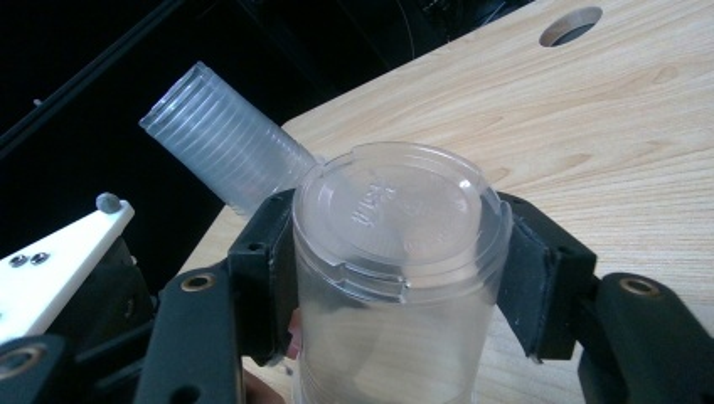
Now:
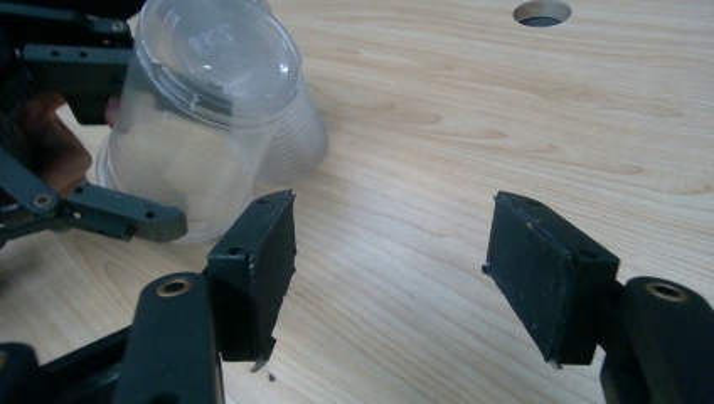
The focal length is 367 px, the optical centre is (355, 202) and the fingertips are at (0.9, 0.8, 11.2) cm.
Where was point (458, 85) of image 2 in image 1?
[514, 130]
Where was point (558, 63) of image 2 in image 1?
[613, 59]
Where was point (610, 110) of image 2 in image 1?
[708, 73]
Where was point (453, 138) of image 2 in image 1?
[532, 183]
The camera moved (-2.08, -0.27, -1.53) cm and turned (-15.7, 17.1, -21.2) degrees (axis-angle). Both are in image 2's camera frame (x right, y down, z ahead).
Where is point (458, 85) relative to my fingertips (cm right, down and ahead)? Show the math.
In image 1: (514, 130)
Lens distortion: small
With the camera's turn undone = (514, 130) rotated by (15.7, -17.1, 21.2) degrees = (437, 75)
Disparity in x = 437 - 458 = -21 px
Pixels from centre = 437 - 355 = 82 px
Depth = (focal length * move right - pixels from centre * move ahead) / disparity = (367 * (-2.08) - 82 * (-1.53)) / (-21) = (-763.36 - (-125.46)) / (-21) = -637.9 / (-21) = 30.4 cm
Right of the camera = (x - centre x) * depth / focal length = (458 - 355) * 30.4 / 367 = 8.5 cm
Down from the camera = (y - centre y) * depth / focal length = (85 - 202) * 30.4 / 367 = -9.7 cm
From the fingertips = (right, down, depth) - fingertips = (8.5, -9.7, 30.4) - (0.9, 0.8, 11.2) = (7.6, -10.5, 19.2) cm
Between the fingers? no
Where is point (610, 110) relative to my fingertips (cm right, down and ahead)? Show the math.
In image 1: (708, 73)
Lens distortion: small, but the shift is too small to rely on once the turn is undone
Estimated depth ≈ 25.5 cm
Right of the camera ≈ 17.9 cm
Down from the camera ≈ -6.5 cm
From the fingertips = (right, down, depth) - fingertips = (17.9, -6.5, 25.5) - (0.9, 0.8, 11.2) = (17.0, -7.3, 14.3) cm
Between the fingers? no
